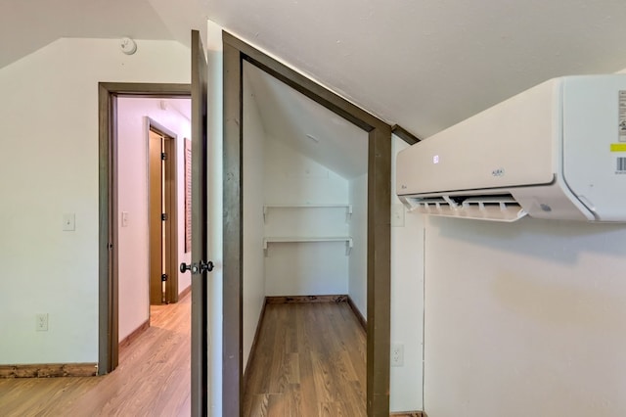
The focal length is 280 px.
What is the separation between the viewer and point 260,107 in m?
2.38

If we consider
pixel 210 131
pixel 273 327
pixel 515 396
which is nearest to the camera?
pixel 515 396

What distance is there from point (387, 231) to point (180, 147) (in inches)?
119

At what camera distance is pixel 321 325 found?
9.14ft

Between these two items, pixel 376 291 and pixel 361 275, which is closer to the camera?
pixel 376 291

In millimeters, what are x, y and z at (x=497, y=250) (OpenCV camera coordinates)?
(671, 151, 1014)

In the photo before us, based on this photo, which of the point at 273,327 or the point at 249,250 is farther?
the point at 273,327

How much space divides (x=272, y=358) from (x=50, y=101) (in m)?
2.46

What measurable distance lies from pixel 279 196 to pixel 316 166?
1.88 feet

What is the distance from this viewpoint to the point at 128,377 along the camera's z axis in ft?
6.30

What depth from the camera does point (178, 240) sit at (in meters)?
3.39

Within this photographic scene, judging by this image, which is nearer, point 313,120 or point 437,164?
point 437,164

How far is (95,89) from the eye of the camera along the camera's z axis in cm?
196

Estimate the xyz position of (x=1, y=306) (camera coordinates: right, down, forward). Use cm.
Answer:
(-217, 68, 194)

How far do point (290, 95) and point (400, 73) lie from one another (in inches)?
37.6

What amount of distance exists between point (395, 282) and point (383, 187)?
52 cm

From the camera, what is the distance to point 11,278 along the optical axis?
1.95 m

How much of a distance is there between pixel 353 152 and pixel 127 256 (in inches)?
81.8

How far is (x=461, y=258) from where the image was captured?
4.07 feet

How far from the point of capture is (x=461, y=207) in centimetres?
90

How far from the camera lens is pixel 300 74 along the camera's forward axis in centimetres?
139

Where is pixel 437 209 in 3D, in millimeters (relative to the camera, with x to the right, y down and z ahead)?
(470, 6, 1050)

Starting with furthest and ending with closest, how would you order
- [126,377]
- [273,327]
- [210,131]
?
[273,327] > [126,377] > [210,131]
